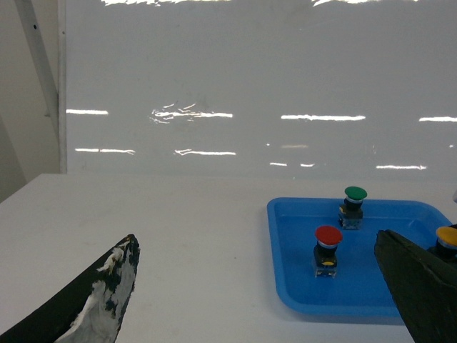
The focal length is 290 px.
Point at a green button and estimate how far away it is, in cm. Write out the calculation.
Location: (355, 193)
Opposite edges: (345, 189), (366, 196)
Size in pixels = √((366 − 345)² + (196 − 189)²) = 22 px
Actual size ≈ 3.7 cm
Distance from the camera = focal length × actual size ÷ size in pixels = 290 × 3.7 ÷ 22 = 48.8 cm
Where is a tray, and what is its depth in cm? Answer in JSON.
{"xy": [315, 293], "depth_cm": 40.7}
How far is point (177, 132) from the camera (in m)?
0.723
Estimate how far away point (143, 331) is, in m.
0.364
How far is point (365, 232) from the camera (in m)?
0.526
